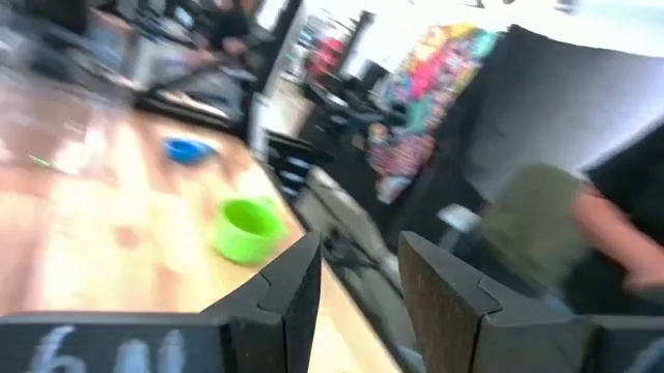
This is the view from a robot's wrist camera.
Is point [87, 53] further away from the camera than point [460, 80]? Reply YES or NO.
NO.
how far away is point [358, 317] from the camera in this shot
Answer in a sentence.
Point [358, 317] is at a depth of 0.411 m.
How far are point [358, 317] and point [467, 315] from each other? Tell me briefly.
Straight-line distance, point [358, 317] to point [467, 315]: 0.372 m.
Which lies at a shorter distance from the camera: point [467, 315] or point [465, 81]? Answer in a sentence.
Depth-wise, of point [467, 315] and point [465, 81], the nearer is point [467, 315].
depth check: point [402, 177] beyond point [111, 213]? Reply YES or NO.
YES.
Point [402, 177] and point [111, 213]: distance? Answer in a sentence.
distance from point [402, 177] to point [111, 213] is roughly 2.478 m
